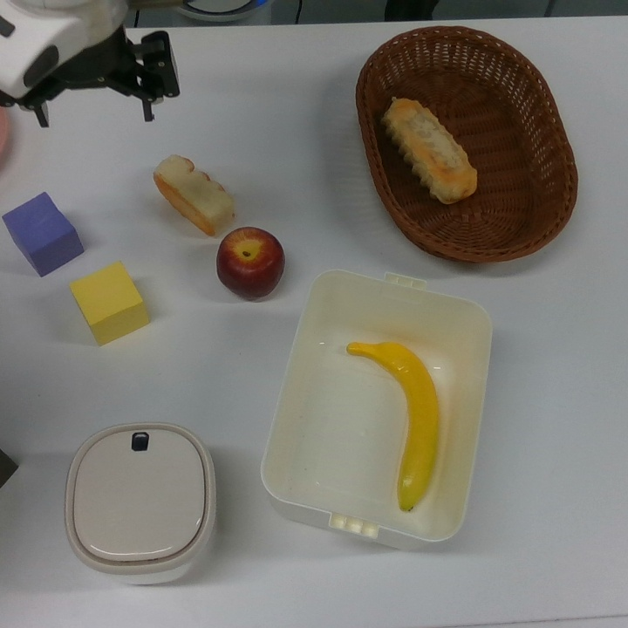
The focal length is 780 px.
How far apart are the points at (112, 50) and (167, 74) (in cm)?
7.1
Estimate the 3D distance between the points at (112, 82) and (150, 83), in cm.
4.8
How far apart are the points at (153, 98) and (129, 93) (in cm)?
2.7
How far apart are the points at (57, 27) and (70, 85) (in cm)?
12.7
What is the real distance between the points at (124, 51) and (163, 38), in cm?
4.2
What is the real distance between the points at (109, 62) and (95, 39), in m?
0.049
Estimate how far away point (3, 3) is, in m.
0.501
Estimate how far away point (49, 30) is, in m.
0.500
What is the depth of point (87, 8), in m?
0.500
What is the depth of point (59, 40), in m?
0.510
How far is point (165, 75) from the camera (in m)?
0.641
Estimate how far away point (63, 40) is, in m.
0.513
